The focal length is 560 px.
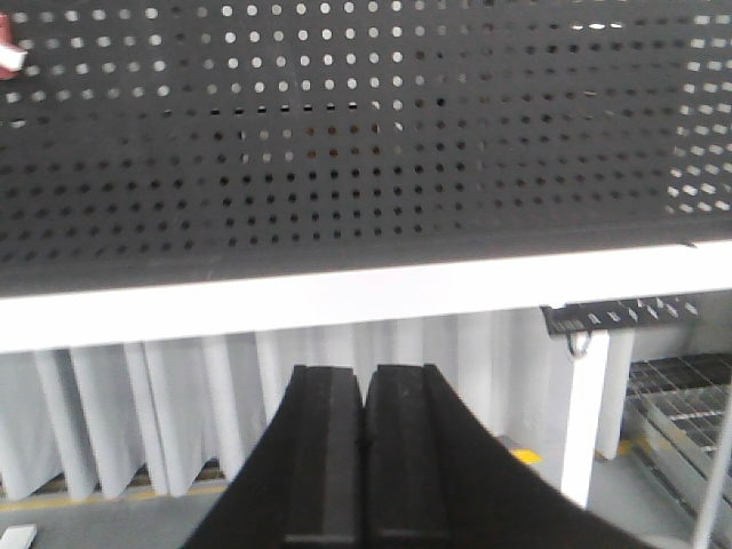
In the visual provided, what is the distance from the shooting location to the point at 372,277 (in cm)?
44.4

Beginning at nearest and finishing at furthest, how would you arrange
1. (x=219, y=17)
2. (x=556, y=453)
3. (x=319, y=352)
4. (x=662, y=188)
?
(x=219, y=17), (x=662, y=188), (x=556, y=453), (x=319, y=352)

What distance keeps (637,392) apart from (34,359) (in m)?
1.394

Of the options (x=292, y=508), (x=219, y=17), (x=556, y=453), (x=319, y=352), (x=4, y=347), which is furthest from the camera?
(x=319, y=352)

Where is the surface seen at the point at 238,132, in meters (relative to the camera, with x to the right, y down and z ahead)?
(-0.090, -0.089, 0.401)

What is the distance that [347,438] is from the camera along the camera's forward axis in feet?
0.294

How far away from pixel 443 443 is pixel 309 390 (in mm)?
28

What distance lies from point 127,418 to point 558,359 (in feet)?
3.161

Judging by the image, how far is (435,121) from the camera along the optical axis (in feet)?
1.376

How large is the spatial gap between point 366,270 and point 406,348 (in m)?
0.820

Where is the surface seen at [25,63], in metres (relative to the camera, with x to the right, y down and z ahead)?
(-0.221, -0.126, 0.369)

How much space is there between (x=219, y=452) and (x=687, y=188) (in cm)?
118.0

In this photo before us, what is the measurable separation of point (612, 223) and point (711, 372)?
127.2 cm

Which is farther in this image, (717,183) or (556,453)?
(556,453)

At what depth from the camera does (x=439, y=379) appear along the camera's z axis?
0.108 meters

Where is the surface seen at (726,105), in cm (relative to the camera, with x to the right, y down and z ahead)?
(28.8, -12.0, 45.1)

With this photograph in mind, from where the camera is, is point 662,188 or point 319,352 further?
point 319,352

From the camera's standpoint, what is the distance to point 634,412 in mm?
1378

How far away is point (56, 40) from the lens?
0.367 m

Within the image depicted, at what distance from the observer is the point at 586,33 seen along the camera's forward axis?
1.356 feet

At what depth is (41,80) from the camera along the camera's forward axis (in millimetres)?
374

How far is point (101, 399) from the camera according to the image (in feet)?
4.032

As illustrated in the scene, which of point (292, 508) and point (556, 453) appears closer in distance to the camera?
point (292, 508)
